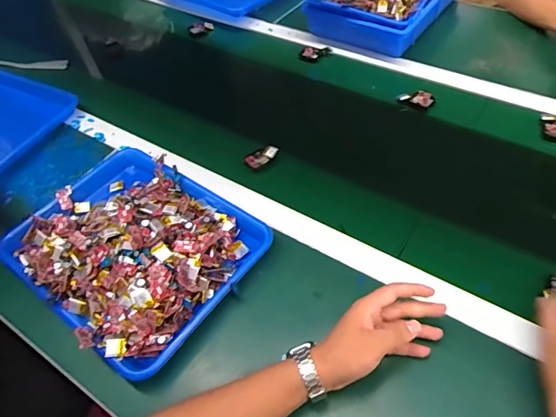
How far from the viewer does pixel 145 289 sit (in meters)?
0.52

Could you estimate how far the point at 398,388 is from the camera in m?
0.45

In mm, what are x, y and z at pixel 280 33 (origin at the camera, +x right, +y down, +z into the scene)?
(6, -386, 923)

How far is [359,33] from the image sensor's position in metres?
0.80

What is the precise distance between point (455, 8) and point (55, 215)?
93.7 cm

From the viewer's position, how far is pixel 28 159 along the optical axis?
2.429 feet

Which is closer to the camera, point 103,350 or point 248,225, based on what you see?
point 103,350

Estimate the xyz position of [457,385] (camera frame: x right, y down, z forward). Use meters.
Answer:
(0.195, 0.192, 0.438)

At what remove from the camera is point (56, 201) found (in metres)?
0.65

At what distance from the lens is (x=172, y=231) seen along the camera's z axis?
0.55 m

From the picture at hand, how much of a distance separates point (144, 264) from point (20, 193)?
0.32m

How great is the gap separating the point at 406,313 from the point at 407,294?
0.03m

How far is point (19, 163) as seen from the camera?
0.73 m

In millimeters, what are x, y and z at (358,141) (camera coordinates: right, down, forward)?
(189, -159, 967)

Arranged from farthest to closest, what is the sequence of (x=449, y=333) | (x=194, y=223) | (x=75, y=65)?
(x=75, y=65) > (x=194, y=223) > (x=449, y=333)

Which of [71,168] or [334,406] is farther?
[71,168]

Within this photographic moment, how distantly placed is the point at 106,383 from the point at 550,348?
714 millimetres

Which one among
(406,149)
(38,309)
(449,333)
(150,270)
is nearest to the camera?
(449,333)

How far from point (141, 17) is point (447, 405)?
4.219 feet

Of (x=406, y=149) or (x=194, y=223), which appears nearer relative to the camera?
(x=194, y=223)

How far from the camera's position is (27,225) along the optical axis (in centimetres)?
63.0

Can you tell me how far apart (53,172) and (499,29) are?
0.95 meters

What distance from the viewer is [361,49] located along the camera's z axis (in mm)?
837
